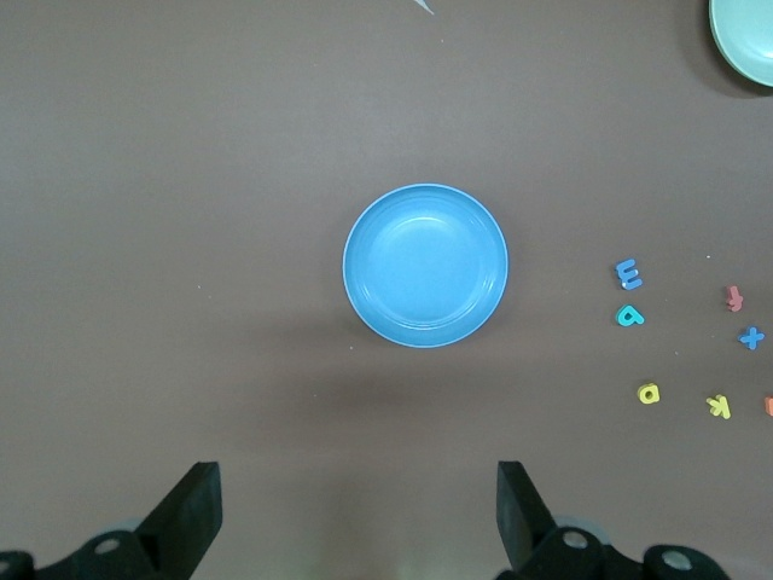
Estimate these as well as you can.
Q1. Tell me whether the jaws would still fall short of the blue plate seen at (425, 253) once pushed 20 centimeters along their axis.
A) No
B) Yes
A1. B)

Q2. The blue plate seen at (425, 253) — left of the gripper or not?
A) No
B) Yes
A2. A)

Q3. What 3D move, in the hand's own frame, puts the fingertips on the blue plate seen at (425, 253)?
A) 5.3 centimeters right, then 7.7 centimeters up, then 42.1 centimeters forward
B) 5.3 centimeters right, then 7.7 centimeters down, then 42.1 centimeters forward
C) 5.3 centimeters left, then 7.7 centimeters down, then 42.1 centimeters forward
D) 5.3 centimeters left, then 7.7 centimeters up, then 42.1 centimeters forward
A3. A)

